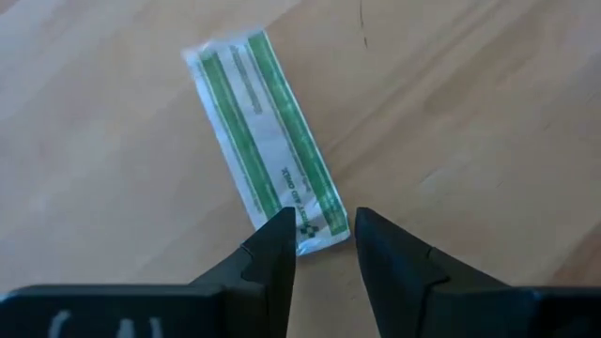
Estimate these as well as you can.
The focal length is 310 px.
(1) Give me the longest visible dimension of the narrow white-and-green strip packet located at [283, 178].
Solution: 91 millimeters.
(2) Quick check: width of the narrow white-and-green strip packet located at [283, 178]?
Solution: 34 millimeters.
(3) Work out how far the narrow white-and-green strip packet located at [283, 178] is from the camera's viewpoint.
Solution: 115 millimeters.
